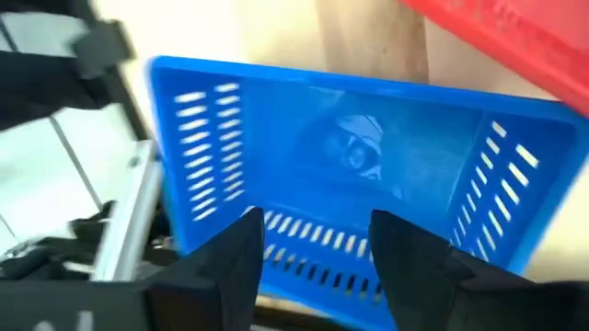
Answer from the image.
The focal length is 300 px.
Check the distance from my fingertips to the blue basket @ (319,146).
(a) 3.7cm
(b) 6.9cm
(b) 6.9cm
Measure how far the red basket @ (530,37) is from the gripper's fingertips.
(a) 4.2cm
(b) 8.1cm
(b) 8.1cm
